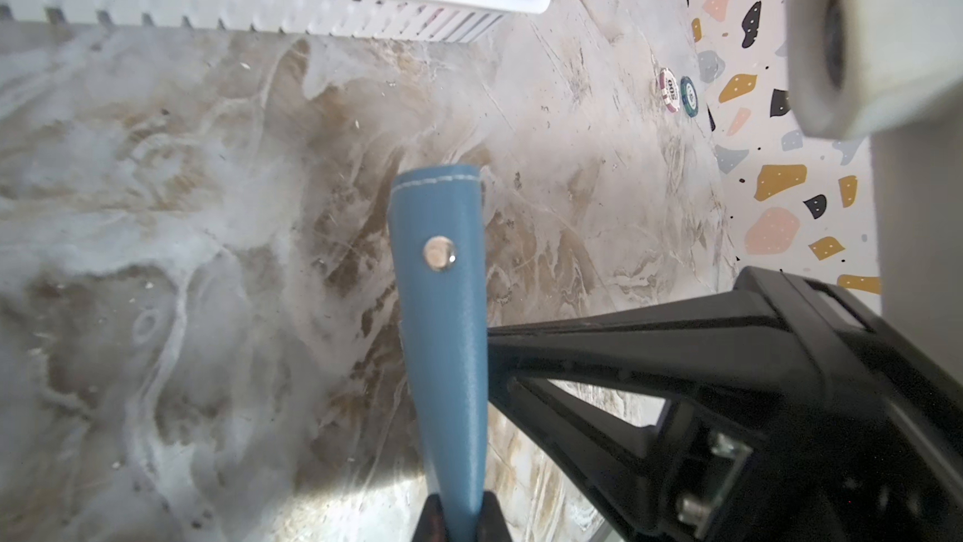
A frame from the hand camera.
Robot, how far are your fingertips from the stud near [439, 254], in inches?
2.5 in

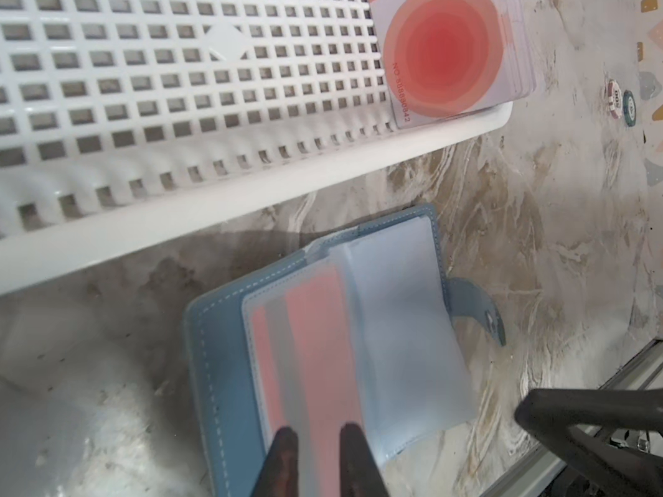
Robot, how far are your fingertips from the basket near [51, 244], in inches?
2.7 in

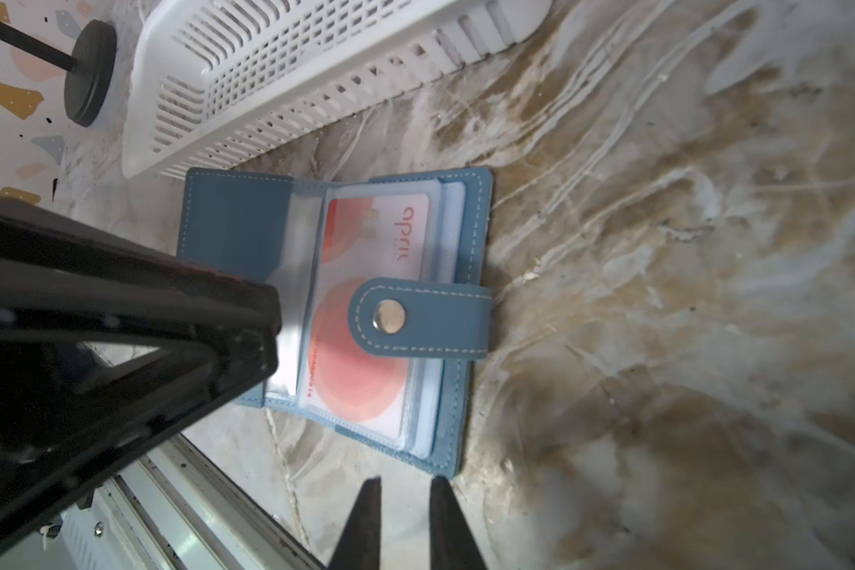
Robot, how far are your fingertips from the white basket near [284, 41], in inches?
9.4 in

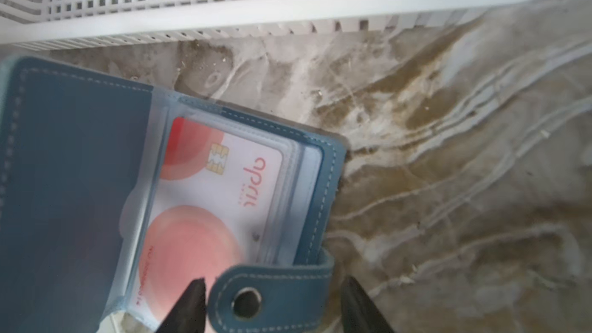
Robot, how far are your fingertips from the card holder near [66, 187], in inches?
2.9 in

